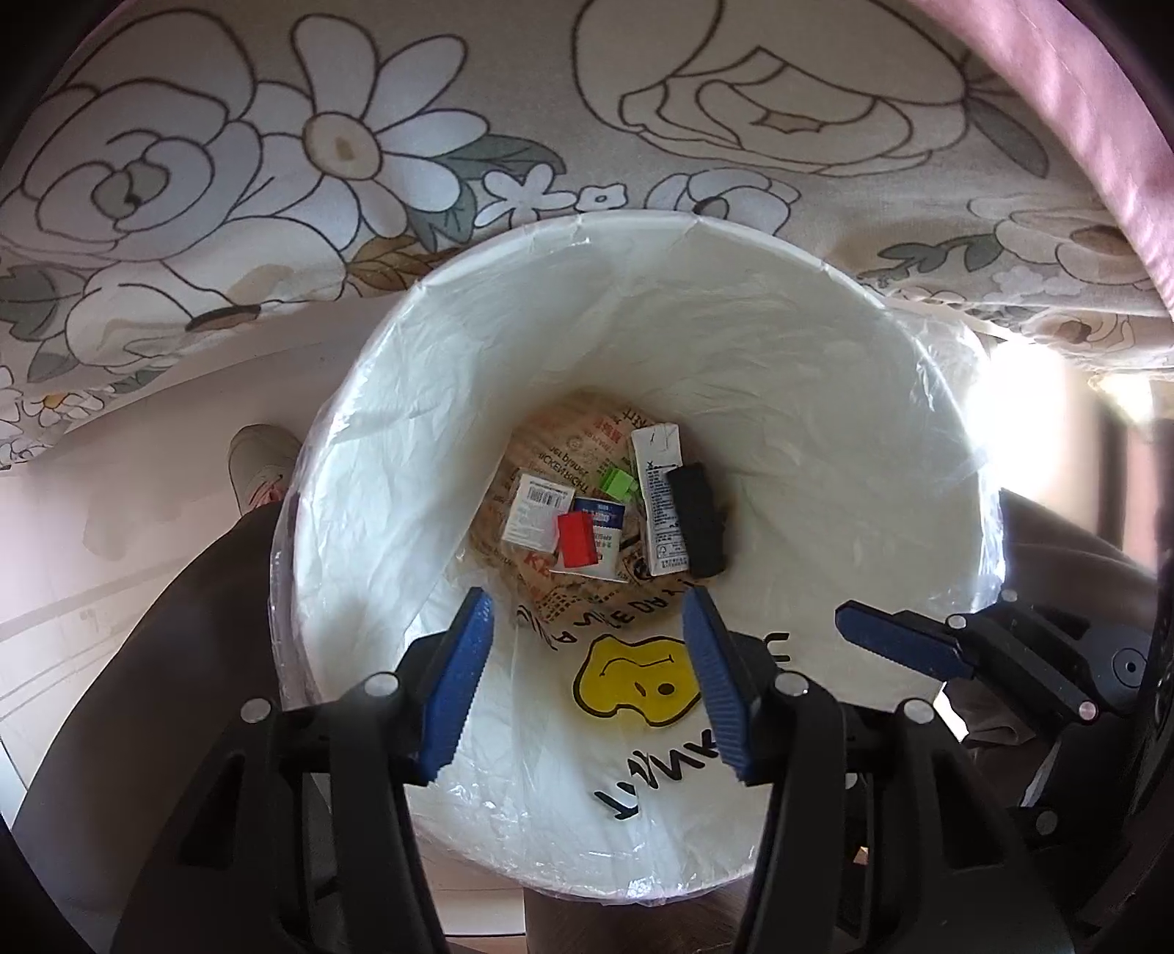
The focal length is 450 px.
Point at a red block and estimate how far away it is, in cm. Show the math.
Pixel: (576, 540)
Endpoints: (571, 512), (581, 567)
Apparent size = √((581 - 571)² + (567 - 512)²) = 56 px
Real size ≈ 4.3 cm
Distance = focal length · real size / apparent size = 450 · 4.3 / 56 = 34.6 cm
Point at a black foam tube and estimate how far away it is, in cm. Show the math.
Pixel: (701, 519)
Endpoints: (688, 463), (716, 574)
Apparent size = √((716 - 688)² + (574 - 463)²) = 114 px
Real size ≈ 9.0 cm
Distance = focal length · real size / apparent size = 450 · 9.0 / 114 = 35.5 cm
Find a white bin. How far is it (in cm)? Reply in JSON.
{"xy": [916, 381], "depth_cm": 12.5}
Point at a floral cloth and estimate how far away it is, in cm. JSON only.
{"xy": [367, 147], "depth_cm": 5.8}
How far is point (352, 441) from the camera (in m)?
0.106
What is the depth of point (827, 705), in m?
0.067
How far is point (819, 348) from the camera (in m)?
0.153
